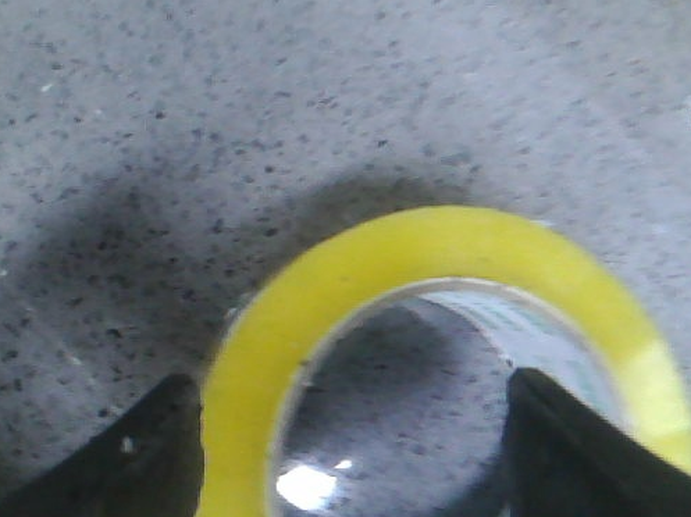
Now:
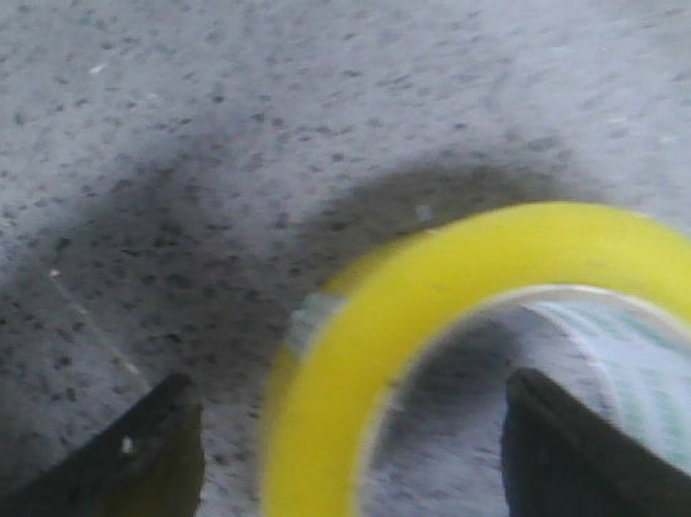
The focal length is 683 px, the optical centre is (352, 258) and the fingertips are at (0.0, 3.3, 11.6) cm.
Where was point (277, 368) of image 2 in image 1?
[208, 359]
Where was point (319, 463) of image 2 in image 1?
[239, 432]
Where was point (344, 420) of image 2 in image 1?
[261, 394]
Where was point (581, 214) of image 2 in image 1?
[474, 216]
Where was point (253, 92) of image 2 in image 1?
[192, 109]
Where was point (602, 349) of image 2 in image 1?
[506, 341]
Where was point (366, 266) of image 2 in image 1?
[288, 262]
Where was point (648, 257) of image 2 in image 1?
[530, 253]
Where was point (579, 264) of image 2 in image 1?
[470, 259]
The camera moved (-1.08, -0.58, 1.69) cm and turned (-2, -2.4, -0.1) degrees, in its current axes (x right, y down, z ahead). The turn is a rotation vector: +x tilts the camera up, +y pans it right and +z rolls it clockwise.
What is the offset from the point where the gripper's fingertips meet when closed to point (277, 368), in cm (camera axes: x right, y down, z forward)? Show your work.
Match in image 1: (208, 359)
Lens distortion: small
Corrected for the turn = (208, 359) rotated by (2, 2.4, 0.1) degrees = (238, 334)
Disparity in x = 238 - 277 = -39 px
Pixels from centre = 238 - 352 = -114 px
Depth = (focal length * move right - pixels from centre * move ahead) / disparity = (683 * (-1.08) - (-114) * 1.69) / (-39) = (-737.64 - (-192.66)) / (-39) = -544.98 / (-39) = 14.0 cm
Right of the camera = (x - centre x) * depth / focal length = (277 - 352) * 14.0 / 683 = -1.5 cm
Down from the camera = (y - centre y) * depth / focal length = (368 - 258) * 14.0 / 683 = 2.3 cm
From the fingertips = (right, down, depth) - fingertips = (-1.5, 2.3, 14.0) - (0.0, 3.3, 11.6) = (-1.5, -1.0, 2.4) cm
Between the fingers? no
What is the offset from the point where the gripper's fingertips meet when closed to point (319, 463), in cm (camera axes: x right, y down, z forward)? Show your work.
Match in image 1: (239, 432)
Lens distortion: small
Corrected for the turn = (239, 432) rotated by (2, 2.4, 0.1) degrees = (269, 406)
Disparity in y = 406 - 463 = -57 px
Pixels from centre = 406 - 258 = 148 px
Depth = (focal length * move down - pixels from centre * move ahead) / disparity = (683 * (-0.58) - 148 * 1.69) / (-57) = (-396.14 - 250.12) / (-57) = -646.26 / (-57) = 11.3 cm
Right of the camera = (x - centre x) * depth / focal length = (319 - 352) * 11.3 / 683 = -0.5 cm
Down from the camera = (y - centre y) * depth / focal length = (463 - 258) * 11.3 / 683 = 3.4 cm
From the fingertips = (right, down, depth) - fingertips = (-0.5, 3.4, 11.3) - (0.0, 3.3, 11.6) = (-0.5, 0.1, -0.3) cm
Between the fingers? yes
